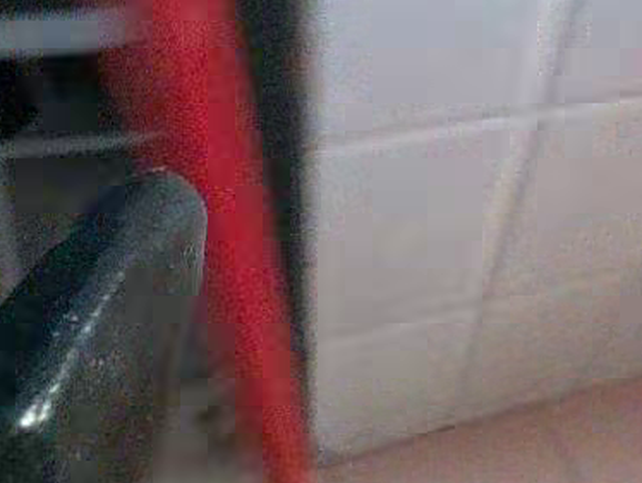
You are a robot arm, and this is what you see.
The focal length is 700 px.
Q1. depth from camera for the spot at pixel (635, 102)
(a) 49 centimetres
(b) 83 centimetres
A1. a

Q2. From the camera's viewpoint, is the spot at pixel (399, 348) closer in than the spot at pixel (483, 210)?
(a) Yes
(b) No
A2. b

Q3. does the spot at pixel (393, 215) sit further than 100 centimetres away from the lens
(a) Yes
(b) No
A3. b

